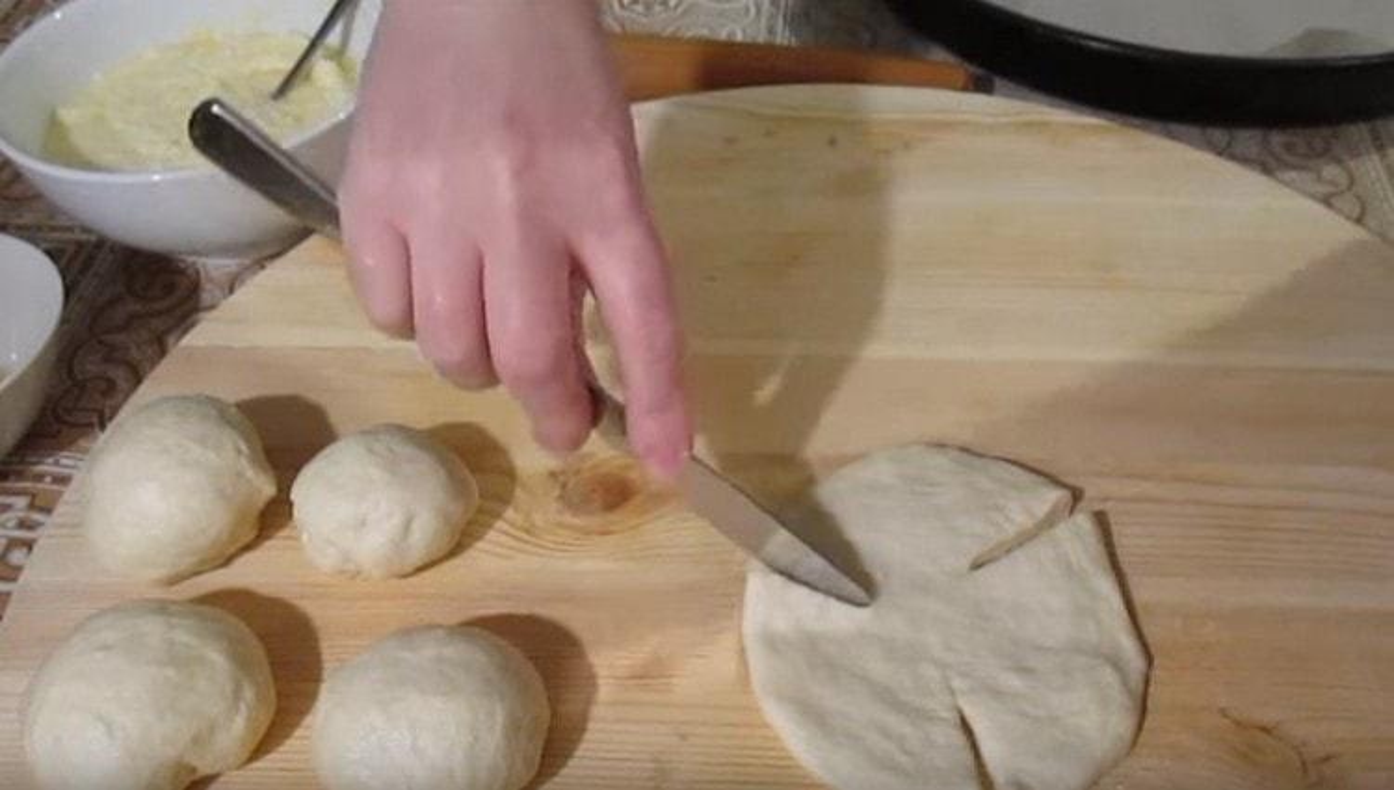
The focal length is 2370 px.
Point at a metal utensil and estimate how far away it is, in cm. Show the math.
Pixel: (692, 478)
Opposite edges: (196, 116), (870, 601)
Apparent span = sqrt((870 - 196)^2 + (601 - 116)^2) = 830 px
True span ≈ 20.5 cm
Depth = focal length * true span / apparent span = 2370 * 20.5 / 830 = 58.5 cm
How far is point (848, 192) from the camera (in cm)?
70.4
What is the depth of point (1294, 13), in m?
0.76
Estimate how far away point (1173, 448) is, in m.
0.64
